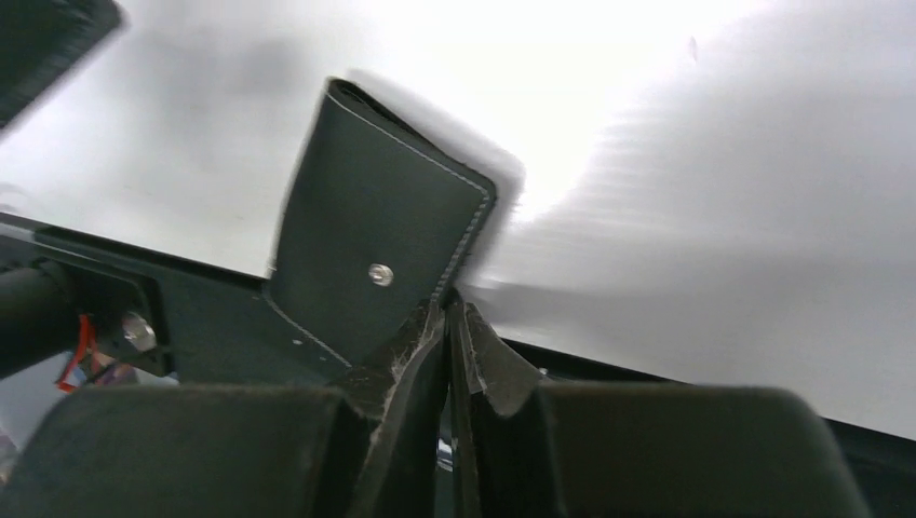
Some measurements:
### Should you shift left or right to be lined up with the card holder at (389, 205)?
left

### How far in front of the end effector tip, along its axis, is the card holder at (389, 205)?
approximately 3.5 centimeters

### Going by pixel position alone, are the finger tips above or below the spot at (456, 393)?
above

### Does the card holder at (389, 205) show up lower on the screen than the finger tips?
no

